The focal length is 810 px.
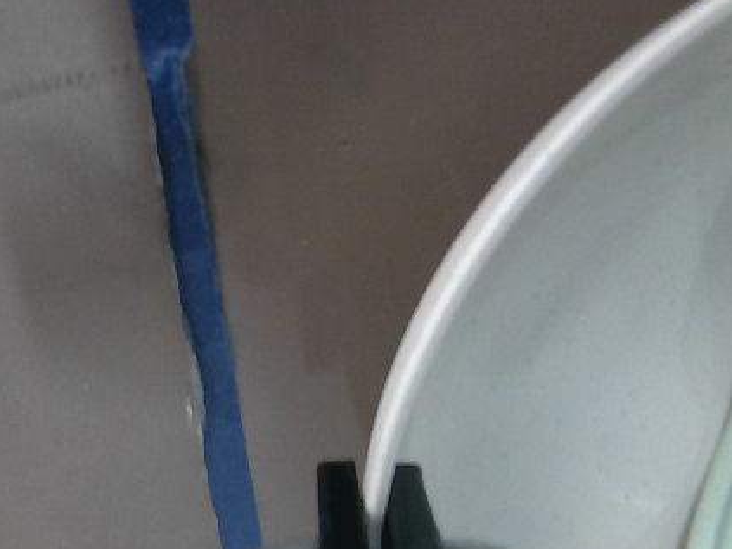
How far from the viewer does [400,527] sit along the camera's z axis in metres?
0.129

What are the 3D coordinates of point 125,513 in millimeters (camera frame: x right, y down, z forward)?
(-56, 56, 184)

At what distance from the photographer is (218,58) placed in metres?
0.147

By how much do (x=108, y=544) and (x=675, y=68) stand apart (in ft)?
0.518

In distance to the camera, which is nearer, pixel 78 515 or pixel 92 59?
pixel 92 59

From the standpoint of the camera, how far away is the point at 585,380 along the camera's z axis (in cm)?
18.1

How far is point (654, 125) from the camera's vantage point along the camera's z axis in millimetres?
153

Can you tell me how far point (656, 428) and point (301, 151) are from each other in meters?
0.106

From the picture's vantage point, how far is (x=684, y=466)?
200 millimetres

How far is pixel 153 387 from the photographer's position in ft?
0.563

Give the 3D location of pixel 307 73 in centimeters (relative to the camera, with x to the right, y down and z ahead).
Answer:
(-1.1, -3.7, 15.2)

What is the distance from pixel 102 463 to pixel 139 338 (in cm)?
3.3

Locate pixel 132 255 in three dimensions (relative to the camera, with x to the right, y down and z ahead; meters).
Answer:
(-0.046, -0.004, 0.159)

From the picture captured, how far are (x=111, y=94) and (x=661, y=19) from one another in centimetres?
10.6

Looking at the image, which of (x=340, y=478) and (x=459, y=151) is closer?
(x=340, y=478)

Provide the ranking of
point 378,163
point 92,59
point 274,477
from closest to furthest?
point 92,59 → point 378,163 → point 274,477

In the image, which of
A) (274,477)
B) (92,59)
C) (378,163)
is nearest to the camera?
(92,59)

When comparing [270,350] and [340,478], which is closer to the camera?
[340,478]

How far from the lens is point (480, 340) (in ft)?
0.532

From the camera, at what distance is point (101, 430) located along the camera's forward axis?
173 mm

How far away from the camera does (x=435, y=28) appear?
15.4 centimetres

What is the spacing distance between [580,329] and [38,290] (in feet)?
0.366

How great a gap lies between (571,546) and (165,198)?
0.128 m
